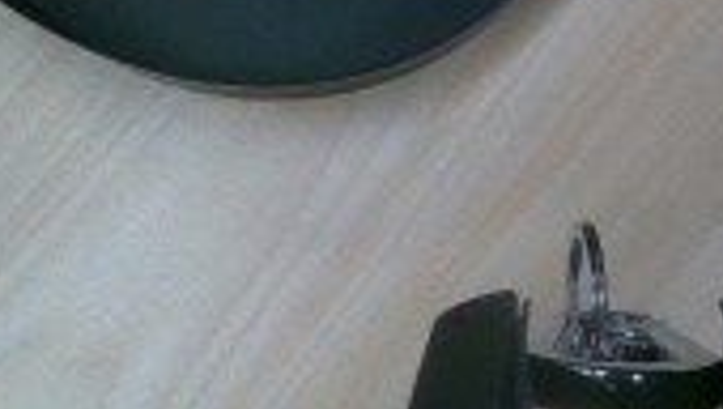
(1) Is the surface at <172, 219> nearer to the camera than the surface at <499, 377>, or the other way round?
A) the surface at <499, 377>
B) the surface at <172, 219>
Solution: A)
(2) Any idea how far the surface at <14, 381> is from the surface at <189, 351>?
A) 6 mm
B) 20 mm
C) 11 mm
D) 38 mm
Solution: D)
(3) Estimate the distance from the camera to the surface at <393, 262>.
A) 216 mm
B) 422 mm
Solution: A)
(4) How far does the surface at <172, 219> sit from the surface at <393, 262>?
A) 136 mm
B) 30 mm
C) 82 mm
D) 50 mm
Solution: D)
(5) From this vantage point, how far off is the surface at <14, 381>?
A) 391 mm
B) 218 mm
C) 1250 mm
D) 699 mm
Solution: B)
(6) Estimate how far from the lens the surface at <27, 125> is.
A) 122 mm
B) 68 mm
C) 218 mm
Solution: C)
